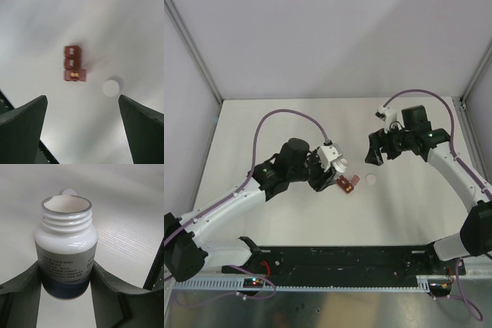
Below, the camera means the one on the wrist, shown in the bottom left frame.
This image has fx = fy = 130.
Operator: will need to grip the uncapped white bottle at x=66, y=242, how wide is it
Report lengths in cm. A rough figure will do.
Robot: 5 cm
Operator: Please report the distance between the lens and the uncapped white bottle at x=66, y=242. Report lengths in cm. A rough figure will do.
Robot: 9 cm
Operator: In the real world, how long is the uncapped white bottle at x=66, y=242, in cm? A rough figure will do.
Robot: 9 cm
